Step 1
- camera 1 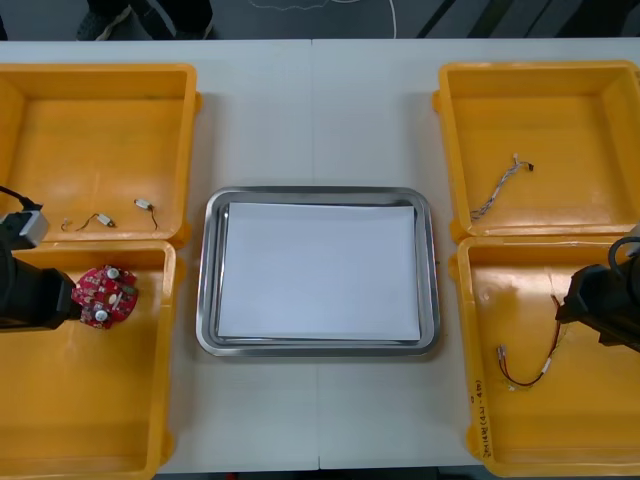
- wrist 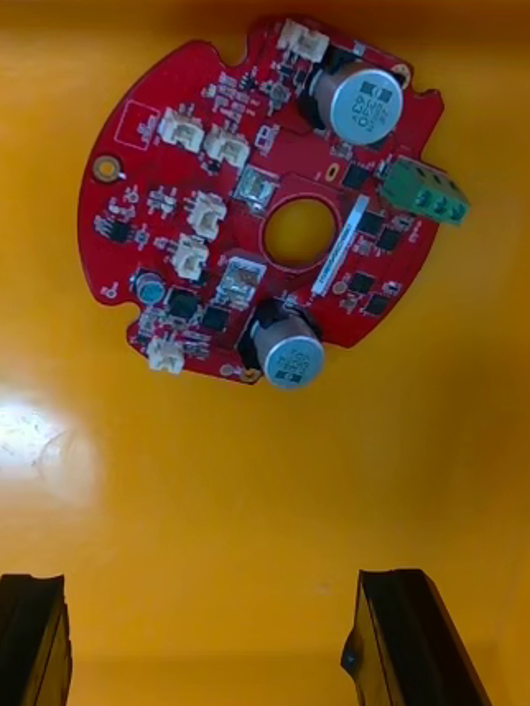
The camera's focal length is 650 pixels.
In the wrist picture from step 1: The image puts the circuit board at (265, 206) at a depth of 15 cm.
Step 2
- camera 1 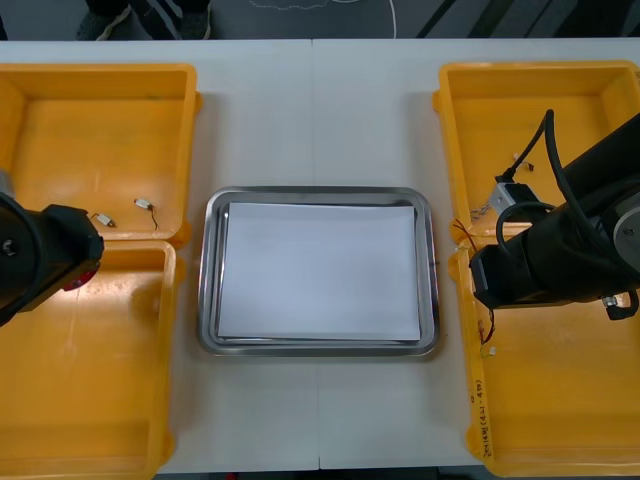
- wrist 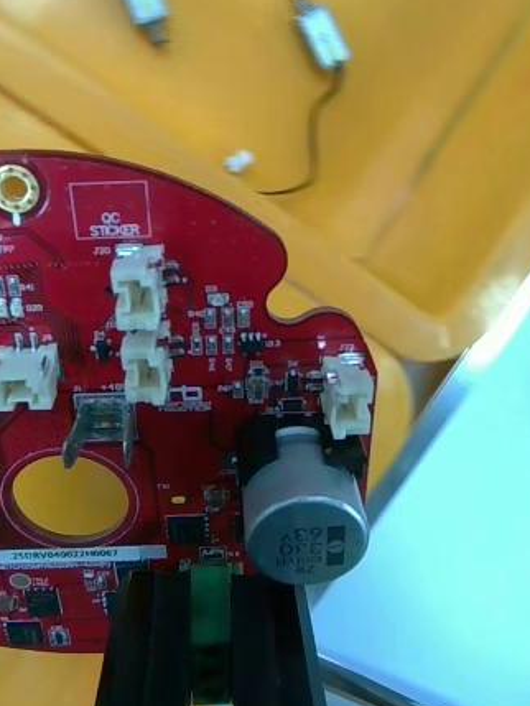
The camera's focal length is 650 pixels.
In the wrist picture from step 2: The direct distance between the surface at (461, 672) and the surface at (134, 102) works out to 30 cm.
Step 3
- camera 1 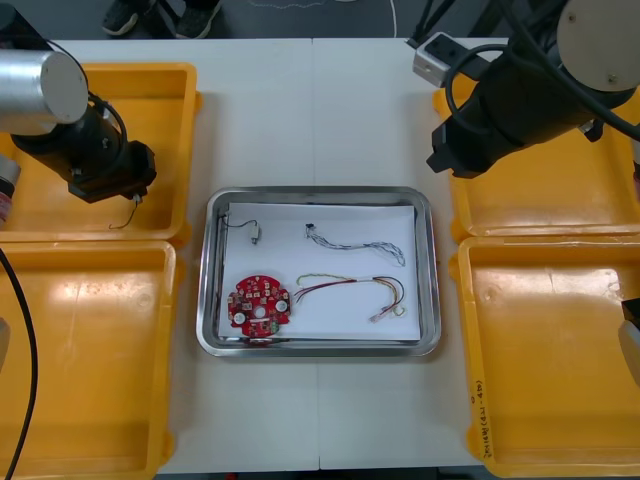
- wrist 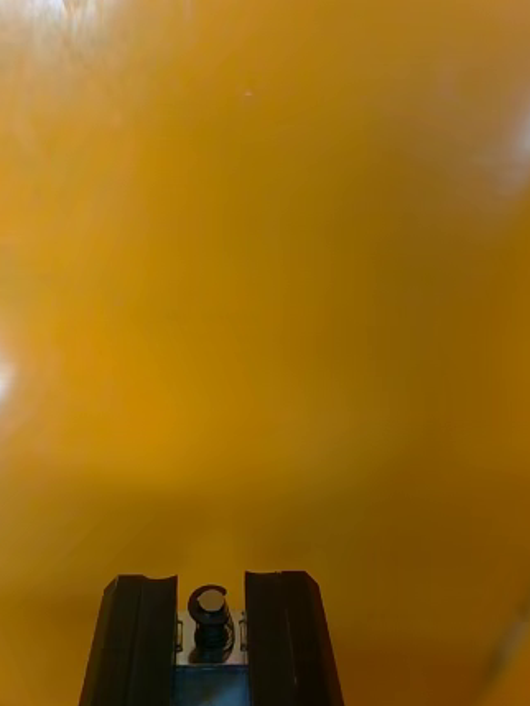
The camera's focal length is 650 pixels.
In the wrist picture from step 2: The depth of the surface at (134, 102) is 22 cm.
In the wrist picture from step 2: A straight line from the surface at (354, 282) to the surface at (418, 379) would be 4 cm long.
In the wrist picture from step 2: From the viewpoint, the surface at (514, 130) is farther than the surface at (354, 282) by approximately 3 cm.
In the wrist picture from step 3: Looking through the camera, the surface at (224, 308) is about 10 cm away.
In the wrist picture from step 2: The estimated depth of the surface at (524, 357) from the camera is 29 cm.
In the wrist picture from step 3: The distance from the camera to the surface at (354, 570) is 13 cm.
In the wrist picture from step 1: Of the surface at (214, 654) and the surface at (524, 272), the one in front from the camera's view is the surface at (524, 272).
